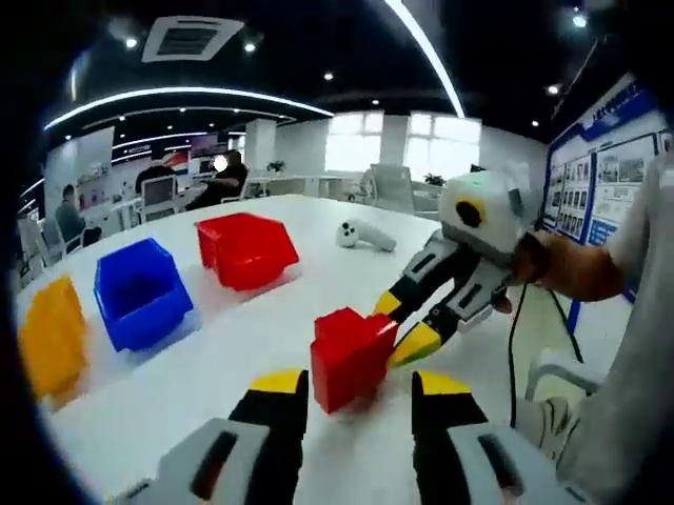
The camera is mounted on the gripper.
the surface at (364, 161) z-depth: 4666 millimeters
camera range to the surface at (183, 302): 191 millimeters
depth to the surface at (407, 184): 1461 millimeters
